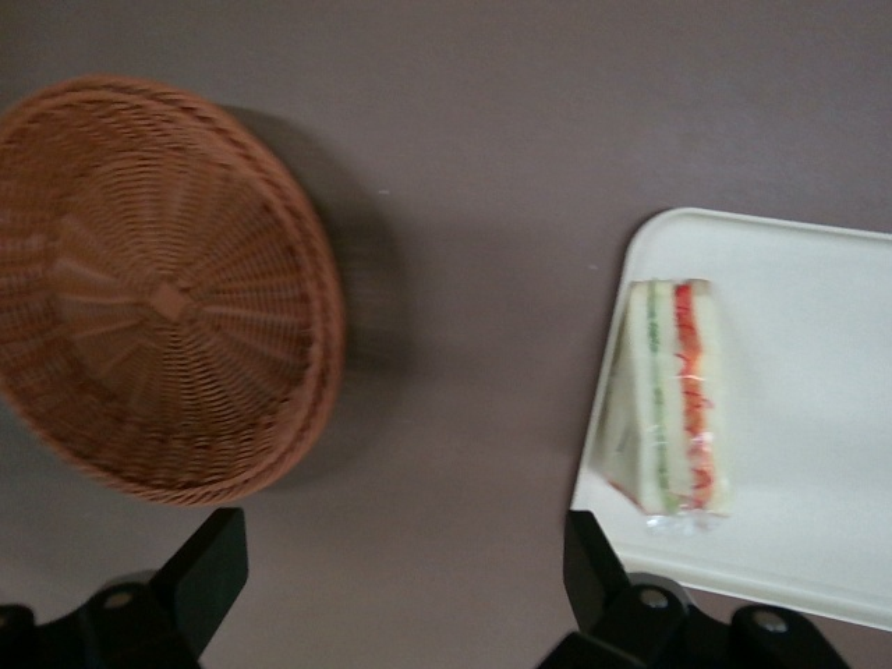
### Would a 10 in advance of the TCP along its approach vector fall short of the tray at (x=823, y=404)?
No

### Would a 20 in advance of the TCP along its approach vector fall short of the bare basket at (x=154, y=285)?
No

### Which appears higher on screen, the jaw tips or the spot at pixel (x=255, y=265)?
The spot at pixel (x=255, y=265)

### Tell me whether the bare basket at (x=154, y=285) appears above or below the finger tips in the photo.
Above

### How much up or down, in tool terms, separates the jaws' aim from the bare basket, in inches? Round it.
up by 2

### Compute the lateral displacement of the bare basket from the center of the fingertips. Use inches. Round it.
left by 8

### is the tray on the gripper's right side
Yes

